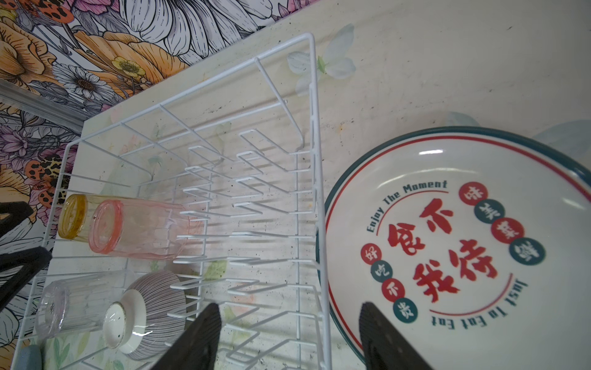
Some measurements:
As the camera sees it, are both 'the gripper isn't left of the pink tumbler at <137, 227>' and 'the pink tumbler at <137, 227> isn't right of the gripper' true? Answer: Yes
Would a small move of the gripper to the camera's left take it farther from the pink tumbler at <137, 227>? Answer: No
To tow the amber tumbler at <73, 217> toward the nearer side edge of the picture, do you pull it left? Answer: Yes
